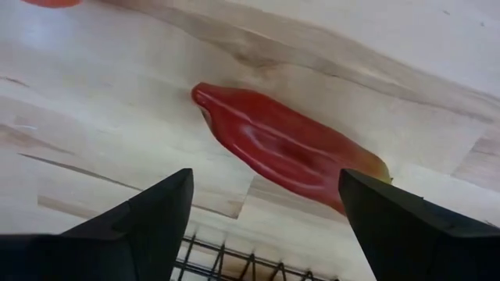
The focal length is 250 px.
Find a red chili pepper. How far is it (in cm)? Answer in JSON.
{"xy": [294, 151], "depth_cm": 14.2}
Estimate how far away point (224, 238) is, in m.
0.203
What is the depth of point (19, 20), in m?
0.150
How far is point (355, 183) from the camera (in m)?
0.094
